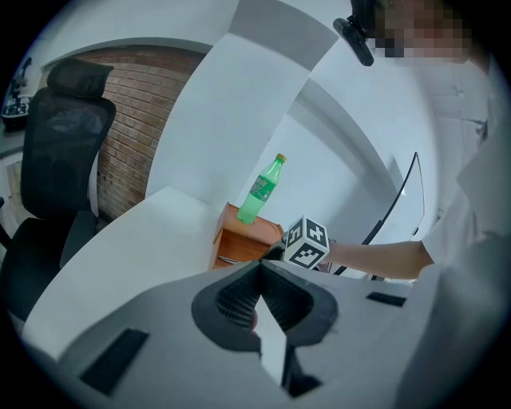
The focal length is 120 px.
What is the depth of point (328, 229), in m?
0.893
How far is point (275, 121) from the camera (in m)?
0.407
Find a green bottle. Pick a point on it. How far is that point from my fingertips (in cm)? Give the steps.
Where the fingertips would meet: at (265, 258), depth ≈ 11.0 cm
Green bottle: at (268, 178), depth ≈ 33.5 cm
Ahead = object depth − fingertip depth = 33.5 − 11.0 = 22.5 cm
Right of the fingertips ≈ 2.5 cm
Down from the fingertips ≈ -12.2 cm
Straight-line distance = √(ahead² + right² + down²) = √(22.5² + 2.5² + (-12.2)²) = 25.7 cm
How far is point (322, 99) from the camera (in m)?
0.448
